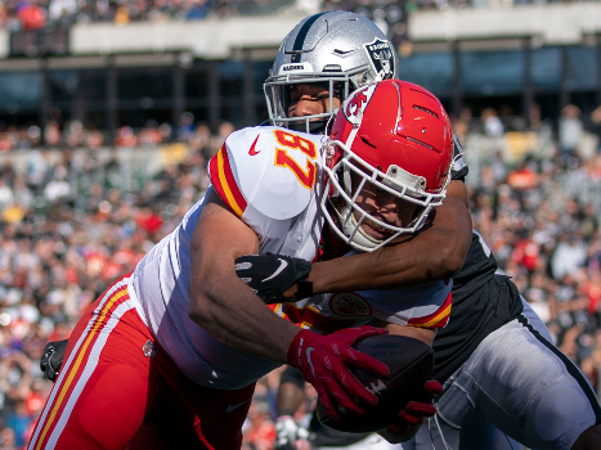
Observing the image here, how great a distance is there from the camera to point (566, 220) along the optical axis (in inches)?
1148

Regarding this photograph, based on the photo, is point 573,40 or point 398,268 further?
point 573,40

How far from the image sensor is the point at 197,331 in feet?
24.6

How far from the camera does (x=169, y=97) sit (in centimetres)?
4909

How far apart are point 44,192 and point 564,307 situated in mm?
16609

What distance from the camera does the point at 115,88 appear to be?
49574 millimetres

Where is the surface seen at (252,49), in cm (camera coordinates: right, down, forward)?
(-91, -335, 4717)

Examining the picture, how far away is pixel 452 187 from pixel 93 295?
20.5 metres

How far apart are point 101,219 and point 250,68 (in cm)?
1355

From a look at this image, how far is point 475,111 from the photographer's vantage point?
46061mm

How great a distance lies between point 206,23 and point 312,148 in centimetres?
4107

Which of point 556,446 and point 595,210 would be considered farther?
point 595,210

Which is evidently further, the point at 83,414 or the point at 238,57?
the point at 238,57

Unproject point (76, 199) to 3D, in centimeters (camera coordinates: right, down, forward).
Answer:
(-344, -39, 3795)

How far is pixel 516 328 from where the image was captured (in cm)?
885

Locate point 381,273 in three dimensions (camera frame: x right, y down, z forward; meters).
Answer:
(0.22, 0.13, 6.73)

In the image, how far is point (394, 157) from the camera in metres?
6.68

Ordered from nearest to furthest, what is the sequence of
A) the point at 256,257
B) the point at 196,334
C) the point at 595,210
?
the point at 256,257 → the point at 196,334 → the point at 595,210

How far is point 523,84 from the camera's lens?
45178mm

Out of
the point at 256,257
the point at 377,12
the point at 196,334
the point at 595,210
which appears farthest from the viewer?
the point at 377,12

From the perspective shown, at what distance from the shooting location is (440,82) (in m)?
46.0

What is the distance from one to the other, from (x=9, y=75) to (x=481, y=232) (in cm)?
2423

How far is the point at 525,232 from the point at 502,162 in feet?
19.4
